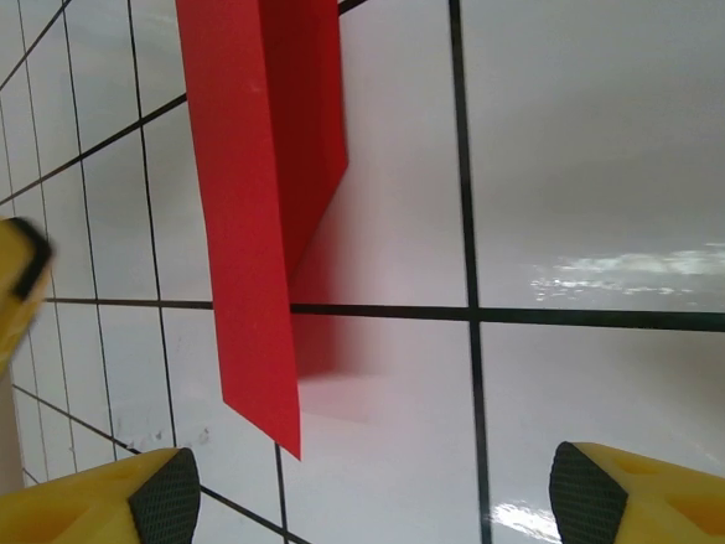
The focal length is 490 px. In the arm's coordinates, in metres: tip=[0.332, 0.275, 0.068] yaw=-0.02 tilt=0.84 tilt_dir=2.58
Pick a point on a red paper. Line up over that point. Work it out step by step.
Red paper: at (260, 46)
Going straight down, the gripper lands at: (514, 403)
Offset right in the image ≈ -0.073 m
Offset up in the image ≈ 0.110 m
Image right, in the arm's axes = (cos(yaw), sin(yaw)) = (cos(-0.02), sin(-0.02)) = (1.000, -0.020)
Image up, in the arm's axes = (-sin(yaw), cos(yaw)) = (0.020, 1.000)
Move = offset right * image right + offset up * image up = -0.073 * (1.000, -0.020) + 0.110 * (0.020, 1.000) = (-0.071, 0.111) m
Goal = tip + move = (0.332, 0.275) + (-0.071, 0.111) = (0.261, 0.386) m
Distance to move = sqrt((-0.071)^2 + 0.111^2) = 0.132 m
Lined up to begin with (within 0.02 m)? 0.132 >= 0.02, so no
